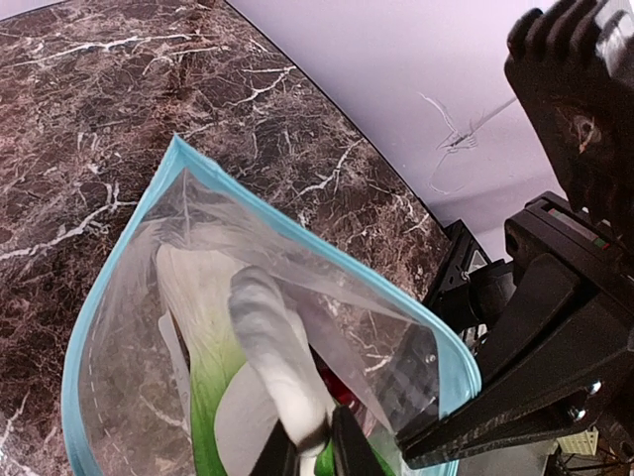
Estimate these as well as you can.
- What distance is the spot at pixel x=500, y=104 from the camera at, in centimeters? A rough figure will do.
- 46 centimeters.
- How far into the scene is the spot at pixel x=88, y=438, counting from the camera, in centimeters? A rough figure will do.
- 20 centimeters.
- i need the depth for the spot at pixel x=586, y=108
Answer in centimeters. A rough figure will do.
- 4 centimeters.
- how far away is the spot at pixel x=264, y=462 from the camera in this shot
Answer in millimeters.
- 63 millimeters.
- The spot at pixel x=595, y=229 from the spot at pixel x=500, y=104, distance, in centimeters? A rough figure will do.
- 47 centimeters.
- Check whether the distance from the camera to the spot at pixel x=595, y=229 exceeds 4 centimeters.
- Yes.
